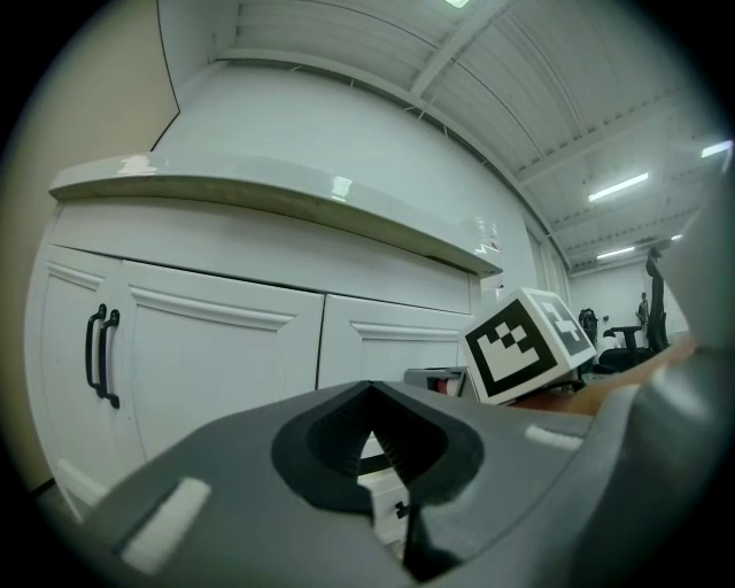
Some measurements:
(1) What's the distance to the spot at (277, 314) from the camera position? Report lengths in cm. Just the number.
Solution: 19.4
(2) Less than 17 centimetres from the camera: is that where the spot at (409, 271) is? Write 1 for yes and 0 for no.
Solution: 0
(3) How do the spot at (378, 214) and the spot at (388, 253) compare, which is closer to the camera?
Solution: spot at (378, 214)
